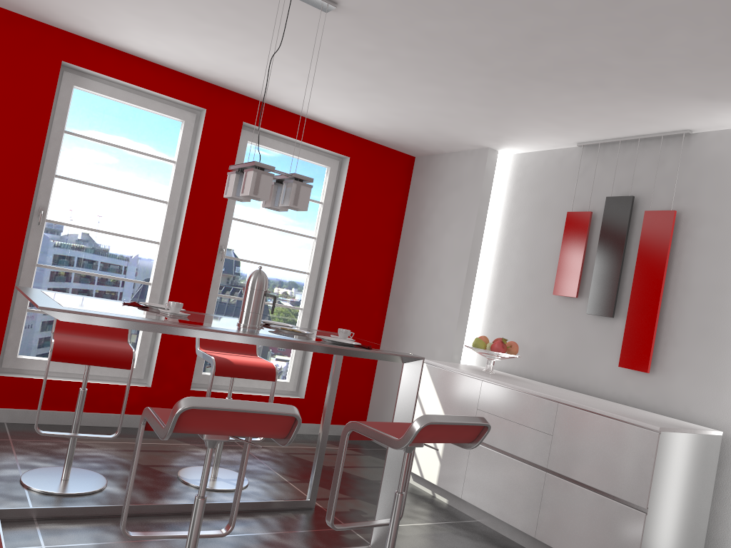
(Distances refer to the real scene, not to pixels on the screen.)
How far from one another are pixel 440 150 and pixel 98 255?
286cm

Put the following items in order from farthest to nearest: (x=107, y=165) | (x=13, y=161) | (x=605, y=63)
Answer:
(x=107, y=165), (x=13, y=161), (x=605, y=63)

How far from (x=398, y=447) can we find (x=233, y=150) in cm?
322

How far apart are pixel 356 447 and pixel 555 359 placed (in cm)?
183

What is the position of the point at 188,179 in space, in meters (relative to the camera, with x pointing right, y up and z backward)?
(-1.34, 0.72, -4.79)

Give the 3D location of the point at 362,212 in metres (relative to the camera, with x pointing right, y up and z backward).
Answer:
(-0.03, 0.54, -5.57)

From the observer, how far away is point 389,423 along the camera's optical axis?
8.53ft

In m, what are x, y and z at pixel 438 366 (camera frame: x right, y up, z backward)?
(0.51, -0.65, -4.42)

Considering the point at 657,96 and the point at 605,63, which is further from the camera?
the point at 657,96

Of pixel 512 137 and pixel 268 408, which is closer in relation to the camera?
pixel 268 408

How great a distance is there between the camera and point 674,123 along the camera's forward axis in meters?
3.79

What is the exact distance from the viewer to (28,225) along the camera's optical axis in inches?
167

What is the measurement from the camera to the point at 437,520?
3.80 metres

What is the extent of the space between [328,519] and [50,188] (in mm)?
3071

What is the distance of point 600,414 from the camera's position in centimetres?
333

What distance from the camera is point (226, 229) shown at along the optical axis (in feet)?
16.4

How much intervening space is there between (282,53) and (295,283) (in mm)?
2104

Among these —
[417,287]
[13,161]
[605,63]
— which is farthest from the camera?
[417,287]

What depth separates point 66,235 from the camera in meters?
4.38

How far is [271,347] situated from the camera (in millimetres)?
5308

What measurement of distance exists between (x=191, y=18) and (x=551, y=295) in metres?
2.99

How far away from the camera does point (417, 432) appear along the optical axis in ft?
7.40
